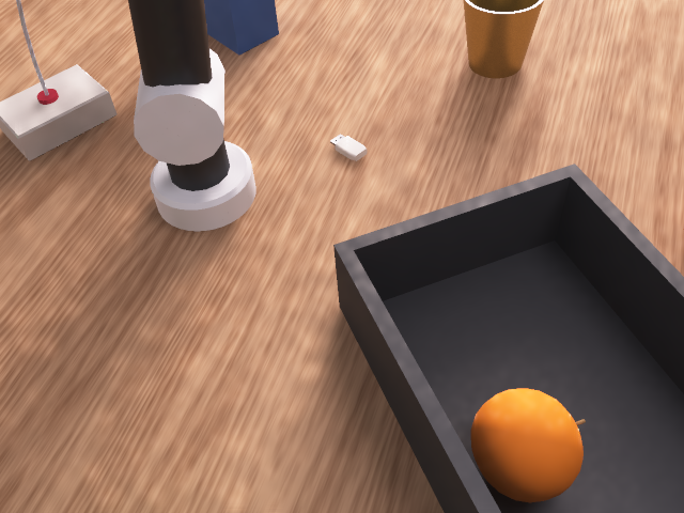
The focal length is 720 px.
If I'm looking through this camera, how far away is the surface at column 33, row 503?

The surface at column 33, row 503 sits about 48.7cm away.

If I'm looking through this camera, how far away is the surface at column 62, row 119?

The surface at column 62, row 119 sits about 72.6cm away.

If I'm looking through this camera, how far away is the plug at pixel column 348, row 148?

The plug at pixel column 348, row 148 sits about 69.9cm away.

If I'm looking through this camera, how far away is the surface at column 87, row 68?

The surface at column 87, row 68 sits about 83.3cm away.

If I'm looking through this camera, how far away is the surface at column 651, row 407?

The surface at column 651, row 407 sits about 51.1cm away.

If I'm looking through this camera, how far away is the surface at column 401, row 92?

The surface at column 401, row 92 sits about 76.6cm away.

What depth would a depth sensor at the camera report for the surface at column 247, row 14?

Roughly 80.4cm.

